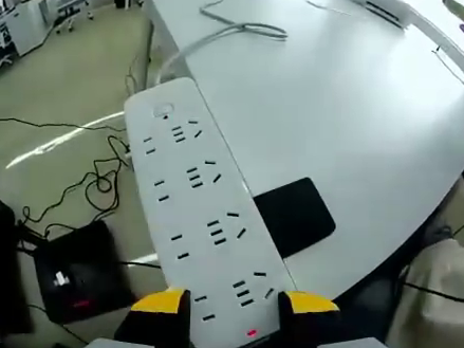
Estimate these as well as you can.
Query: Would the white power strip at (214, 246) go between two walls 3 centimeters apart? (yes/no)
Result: no
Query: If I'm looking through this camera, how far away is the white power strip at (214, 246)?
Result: roughly 0.136 meters
